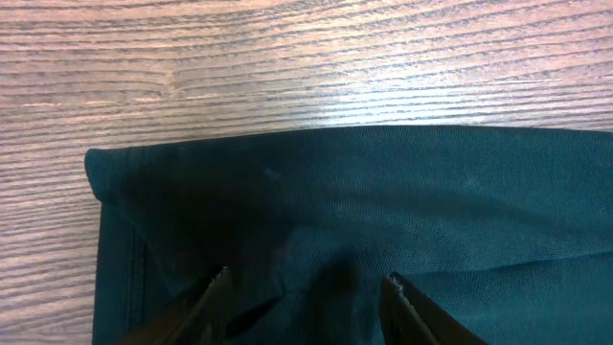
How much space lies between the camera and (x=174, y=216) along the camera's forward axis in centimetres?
12.7

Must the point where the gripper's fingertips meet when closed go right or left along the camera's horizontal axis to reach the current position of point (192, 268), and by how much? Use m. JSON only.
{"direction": "left", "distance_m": 0.046}

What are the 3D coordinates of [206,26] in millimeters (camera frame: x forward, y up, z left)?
(139, 66, 45)

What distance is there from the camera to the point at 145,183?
0.412ft

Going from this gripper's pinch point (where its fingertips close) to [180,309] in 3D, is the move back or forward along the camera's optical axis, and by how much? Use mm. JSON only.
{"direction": "back", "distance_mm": 29}

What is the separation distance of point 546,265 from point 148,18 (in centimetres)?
20.7

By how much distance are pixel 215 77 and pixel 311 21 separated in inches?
1.97

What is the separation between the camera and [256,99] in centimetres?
13.6

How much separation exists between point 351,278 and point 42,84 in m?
0.156

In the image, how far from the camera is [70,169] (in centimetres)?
13.0

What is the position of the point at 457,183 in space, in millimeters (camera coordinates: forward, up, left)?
(133, -4, -64)

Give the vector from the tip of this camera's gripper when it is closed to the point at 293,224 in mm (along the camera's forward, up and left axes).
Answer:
(32, 13, 5)

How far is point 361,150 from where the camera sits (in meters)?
0.133

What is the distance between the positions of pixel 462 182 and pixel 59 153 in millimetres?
172

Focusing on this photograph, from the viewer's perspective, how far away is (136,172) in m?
0.126

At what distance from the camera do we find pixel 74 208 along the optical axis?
0.129m

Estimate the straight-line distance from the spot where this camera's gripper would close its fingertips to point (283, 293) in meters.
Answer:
0.035

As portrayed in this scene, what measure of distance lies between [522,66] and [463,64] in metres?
0.028

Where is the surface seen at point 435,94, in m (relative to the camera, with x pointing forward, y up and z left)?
(0.140, 0.036, -0.057)

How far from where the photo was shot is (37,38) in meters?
0.135

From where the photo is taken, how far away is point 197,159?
0.419ft

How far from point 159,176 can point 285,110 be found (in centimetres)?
5.9

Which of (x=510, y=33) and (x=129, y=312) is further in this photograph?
(x=510, y=33)
